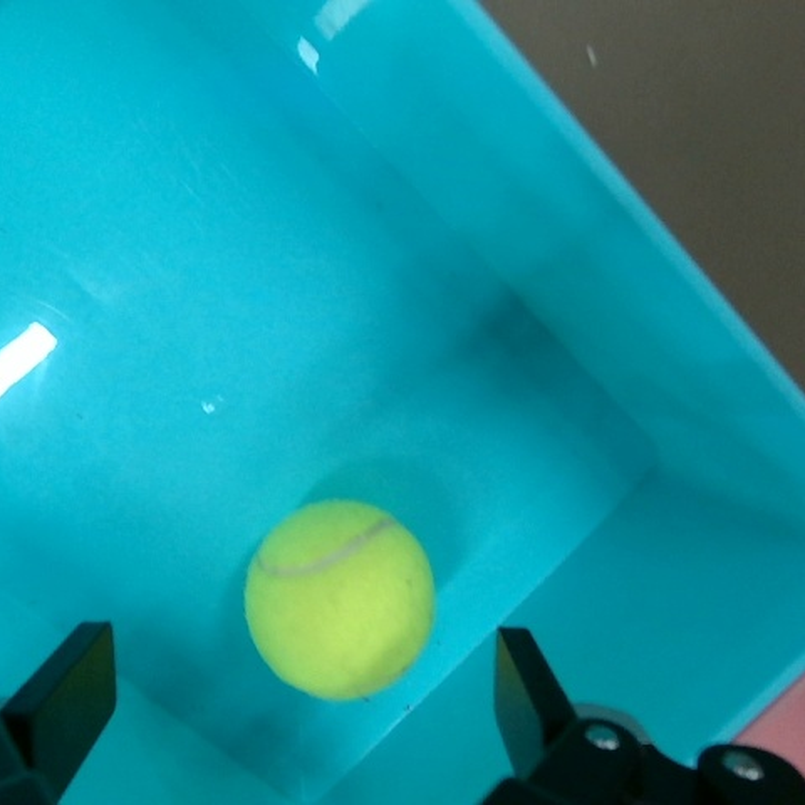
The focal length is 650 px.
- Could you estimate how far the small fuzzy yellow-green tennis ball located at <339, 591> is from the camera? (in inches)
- Somewhere near 8.7 in.
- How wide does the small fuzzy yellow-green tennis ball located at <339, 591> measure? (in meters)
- Close to 0.067 m.
